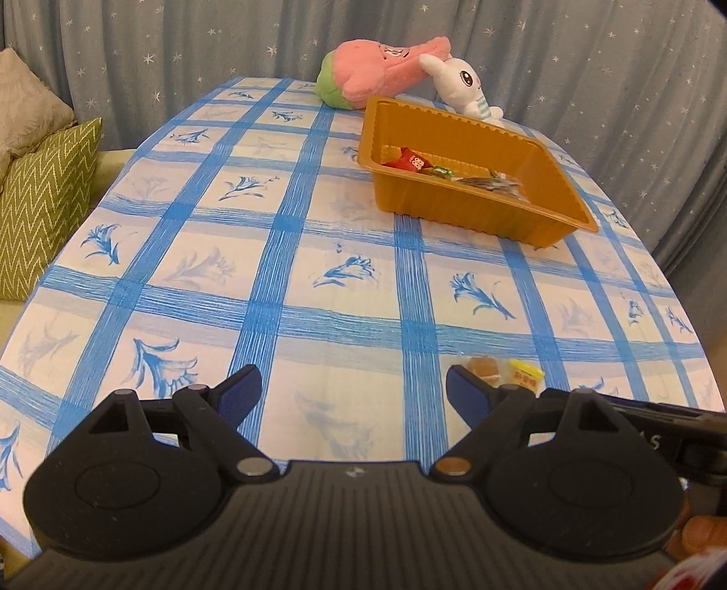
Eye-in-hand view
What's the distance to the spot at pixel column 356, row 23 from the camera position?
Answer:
About 63.1 cm
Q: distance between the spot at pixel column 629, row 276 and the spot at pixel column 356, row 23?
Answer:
About 77.4 cm
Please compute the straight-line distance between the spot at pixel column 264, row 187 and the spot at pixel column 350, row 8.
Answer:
About 60.1 cm
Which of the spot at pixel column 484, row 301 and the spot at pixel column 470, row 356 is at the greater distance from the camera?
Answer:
The spot at pixel column 484, row 301
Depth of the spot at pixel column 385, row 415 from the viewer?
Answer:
About 20.1 cm
